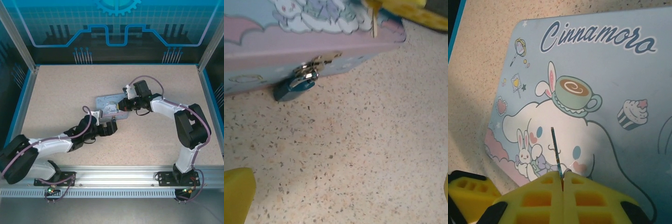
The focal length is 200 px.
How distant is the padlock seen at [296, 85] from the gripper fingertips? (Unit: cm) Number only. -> 8
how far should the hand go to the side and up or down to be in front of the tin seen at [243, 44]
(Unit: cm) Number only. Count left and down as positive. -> [4, -6]
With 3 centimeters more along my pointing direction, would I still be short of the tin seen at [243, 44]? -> No
